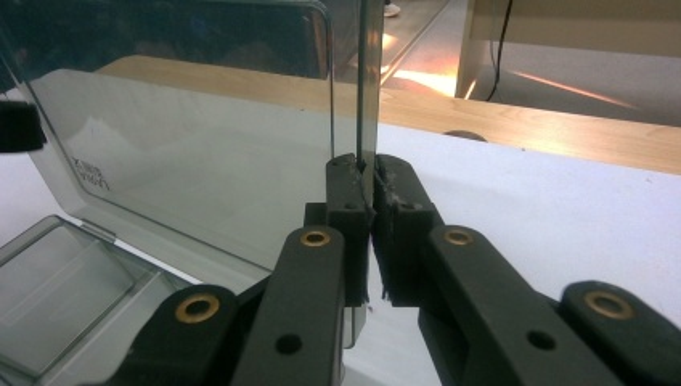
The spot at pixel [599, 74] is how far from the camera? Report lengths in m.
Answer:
~1.70 m.
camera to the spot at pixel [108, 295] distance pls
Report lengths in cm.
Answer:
~20 cm.
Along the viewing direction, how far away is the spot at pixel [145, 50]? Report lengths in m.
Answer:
~0.13 m.
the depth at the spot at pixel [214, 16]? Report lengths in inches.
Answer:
~4 in.
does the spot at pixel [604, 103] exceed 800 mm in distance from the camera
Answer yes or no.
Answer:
Yes.
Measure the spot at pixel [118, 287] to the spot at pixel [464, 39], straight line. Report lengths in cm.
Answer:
~149 cm.
